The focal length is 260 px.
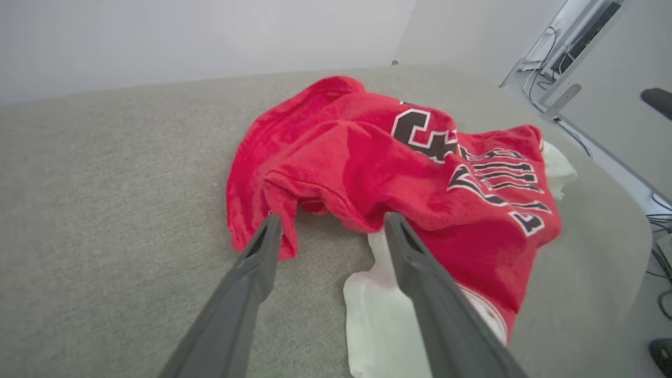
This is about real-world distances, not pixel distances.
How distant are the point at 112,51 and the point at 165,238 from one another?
1.118 ft

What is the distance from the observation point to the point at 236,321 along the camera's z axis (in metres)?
0.06

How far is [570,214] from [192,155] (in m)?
0.42

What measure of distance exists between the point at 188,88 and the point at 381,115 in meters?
0.21

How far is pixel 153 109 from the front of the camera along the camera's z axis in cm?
24.5

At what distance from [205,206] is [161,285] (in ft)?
0.19

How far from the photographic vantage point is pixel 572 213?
0.31 metres

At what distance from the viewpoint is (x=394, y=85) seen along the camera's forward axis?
0.39 metres

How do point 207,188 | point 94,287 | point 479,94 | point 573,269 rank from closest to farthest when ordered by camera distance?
point 94,287
point 207,188
point 573,269
point 479,94

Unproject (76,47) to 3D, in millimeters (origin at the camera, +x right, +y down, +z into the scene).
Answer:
(-336, -176, 315)

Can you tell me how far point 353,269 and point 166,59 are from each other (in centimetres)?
42.2

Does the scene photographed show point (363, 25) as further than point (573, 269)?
Yes

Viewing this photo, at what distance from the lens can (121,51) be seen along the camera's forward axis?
13.70 inches

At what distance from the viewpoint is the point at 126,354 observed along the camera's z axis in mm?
130

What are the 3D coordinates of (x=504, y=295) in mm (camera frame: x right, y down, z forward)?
(107, 71, 158)

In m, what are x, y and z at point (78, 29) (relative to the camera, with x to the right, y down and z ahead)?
(-0.323, -0.194, 0.303)

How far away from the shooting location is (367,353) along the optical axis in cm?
15.2

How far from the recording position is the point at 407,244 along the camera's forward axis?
83 millimetres

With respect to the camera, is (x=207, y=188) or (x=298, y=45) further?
(x=298, y=45)

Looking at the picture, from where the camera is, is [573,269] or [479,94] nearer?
[573,269]

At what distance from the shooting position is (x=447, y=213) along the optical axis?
156mm

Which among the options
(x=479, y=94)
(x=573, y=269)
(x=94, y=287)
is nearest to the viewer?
(x=94, y=287)

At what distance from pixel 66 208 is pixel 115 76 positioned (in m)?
0.30
